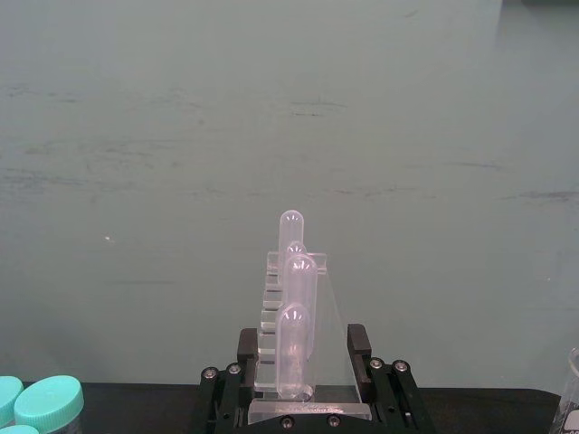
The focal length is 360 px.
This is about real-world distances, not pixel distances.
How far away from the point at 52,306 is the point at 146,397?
0.412 meters

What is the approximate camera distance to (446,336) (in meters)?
0.699

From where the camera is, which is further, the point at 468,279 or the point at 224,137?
the point at 468,279

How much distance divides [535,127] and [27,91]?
798 millimetres

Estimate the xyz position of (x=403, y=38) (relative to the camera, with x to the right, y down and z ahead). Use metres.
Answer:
(0.172, -0.266, 0.523)

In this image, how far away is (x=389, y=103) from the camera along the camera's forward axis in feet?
1.803

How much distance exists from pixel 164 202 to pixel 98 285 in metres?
0.210

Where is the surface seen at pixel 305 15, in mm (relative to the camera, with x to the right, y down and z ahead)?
(25, -291, 509)

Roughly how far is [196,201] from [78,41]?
0.947ft

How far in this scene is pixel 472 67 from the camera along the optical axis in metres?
0.539

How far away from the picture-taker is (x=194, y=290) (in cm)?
65.7

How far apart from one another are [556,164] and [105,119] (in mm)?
738

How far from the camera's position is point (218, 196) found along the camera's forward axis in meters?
0.595

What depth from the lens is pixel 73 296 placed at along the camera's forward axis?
653mm

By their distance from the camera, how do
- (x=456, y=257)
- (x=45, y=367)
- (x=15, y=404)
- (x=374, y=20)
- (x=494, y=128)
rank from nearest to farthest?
(x=15, y=404) < (x=374, y=20) < (x=494, y=128) < (x=456, y=257) < (x=45, y=367)

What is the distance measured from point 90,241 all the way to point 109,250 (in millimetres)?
34

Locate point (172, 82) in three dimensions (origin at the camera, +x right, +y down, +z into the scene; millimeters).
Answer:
(-174, -204, 534)

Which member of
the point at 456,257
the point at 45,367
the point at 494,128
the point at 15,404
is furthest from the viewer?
the point at 45,367

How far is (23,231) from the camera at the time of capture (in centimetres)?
60.9

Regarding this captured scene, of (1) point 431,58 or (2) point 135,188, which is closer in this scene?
(1) point 431,58

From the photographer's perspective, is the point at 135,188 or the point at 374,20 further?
the point at 135,188

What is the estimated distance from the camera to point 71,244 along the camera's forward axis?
62.0 centimetres

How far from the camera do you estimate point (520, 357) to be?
0.722 m
